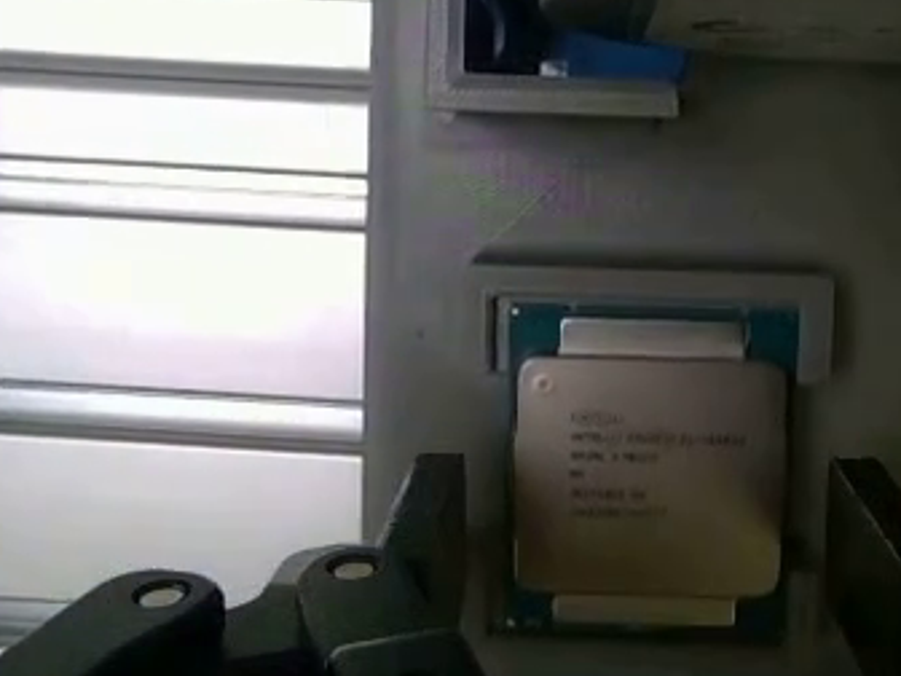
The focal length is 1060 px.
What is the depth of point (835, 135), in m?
0.17
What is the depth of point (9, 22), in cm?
18.2
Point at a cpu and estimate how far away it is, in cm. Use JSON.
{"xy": [652, 457], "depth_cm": 16.4}
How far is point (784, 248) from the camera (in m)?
0.17
